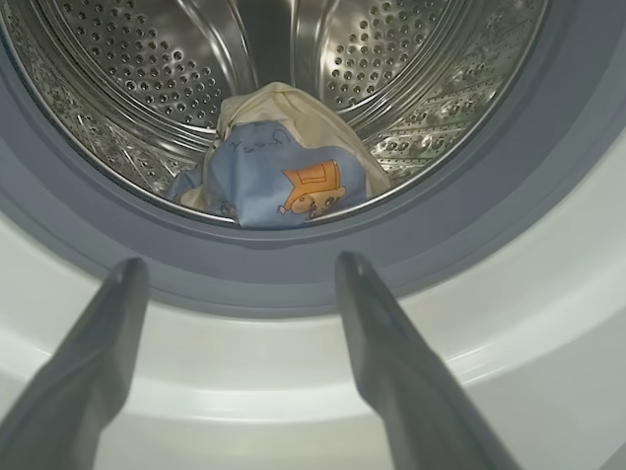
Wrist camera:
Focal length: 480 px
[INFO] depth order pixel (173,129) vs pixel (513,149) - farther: Pixel (173,129).
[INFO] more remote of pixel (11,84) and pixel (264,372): Pixel (264,372).
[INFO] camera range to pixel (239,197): 333 mm.
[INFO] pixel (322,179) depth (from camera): 343 mm.
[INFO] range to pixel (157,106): 561 mm.
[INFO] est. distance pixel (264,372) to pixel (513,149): 201 mm.
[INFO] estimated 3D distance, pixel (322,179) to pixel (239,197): 61 mm.
